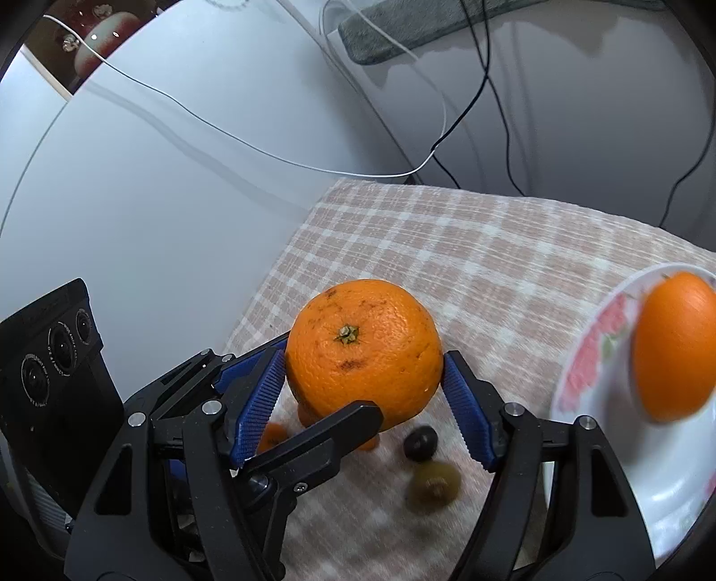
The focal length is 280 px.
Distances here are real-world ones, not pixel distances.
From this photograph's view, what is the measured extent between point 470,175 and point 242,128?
1.229ft

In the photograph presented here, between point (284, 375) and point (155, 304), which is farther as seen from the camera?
point (155, 304)

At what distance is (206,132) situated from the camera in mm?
270

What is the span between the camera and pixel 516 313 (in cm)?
17.1

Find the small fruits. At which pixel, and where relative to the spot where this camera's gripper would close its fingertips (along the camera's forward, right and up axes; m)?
(434, 485), offset (-0.009, 0.041, -0.078)

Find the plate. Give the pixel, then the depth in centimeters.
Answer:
[591,358], 10.6 centimeters

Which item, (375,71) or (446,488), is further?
(375,71)

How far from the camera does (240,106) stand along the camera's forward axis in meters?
0.28

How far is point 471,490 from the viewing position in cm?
12.6

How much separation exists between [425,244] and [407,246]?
0.061ft

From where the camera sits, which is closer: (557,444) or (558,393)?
(557,444)

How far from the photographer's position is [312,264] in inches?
12.98

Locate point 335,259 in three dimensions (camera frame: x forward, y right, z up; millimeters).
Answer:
(310, -27, 26)

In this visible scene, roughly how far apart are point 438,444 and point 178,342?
34.7 centimetres

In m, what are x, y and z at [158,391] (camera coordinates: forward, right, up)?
(0.118, -0.116, -0.063)

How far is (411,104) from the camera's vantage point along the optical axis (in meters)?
0.36

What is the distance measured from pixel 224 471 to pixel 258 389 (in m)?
0.04

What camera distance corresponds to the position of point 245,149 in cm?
31.3

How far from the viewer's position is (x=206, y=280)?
329 mm

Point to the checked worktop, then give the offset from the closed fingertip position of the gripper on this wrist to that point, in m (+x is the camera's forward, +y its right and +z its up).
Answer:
(470, 250), offset (0.085, 0.090, 0.062)
